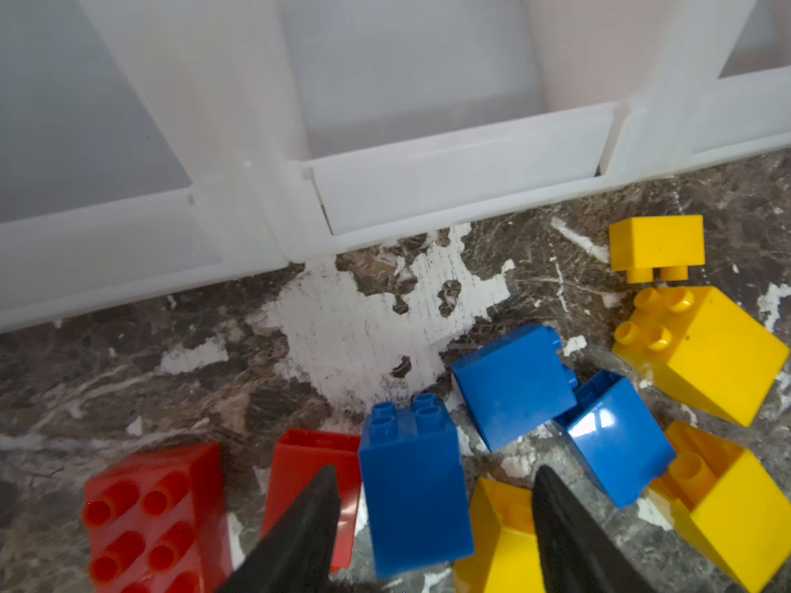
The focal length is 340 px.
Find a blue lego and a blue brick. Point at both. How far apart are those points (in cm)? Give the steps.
Blue lego: at (411, 461), depth ≈ 10.4 cm
Blue brick: at (622, 449), depth ≈ 13.2 cm
Difference across the image ≈ 8.2 cm
Depth difference = 13.2 - 10.4 = 2.8 cm
Total distance = √(difference across the image² + depth difference²) = √(8.2² + 2.8²) = 8.7 cm
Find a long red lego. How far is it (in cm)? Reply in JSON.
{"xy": [155, 511], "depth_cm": 10.6}
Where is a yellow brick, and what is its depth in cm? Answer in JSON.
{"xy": [689, 339], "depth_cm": 11.8}
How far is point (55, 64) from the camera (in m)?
0.120
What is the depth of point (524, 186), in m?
0.107
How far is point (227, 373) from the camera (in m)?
0.129
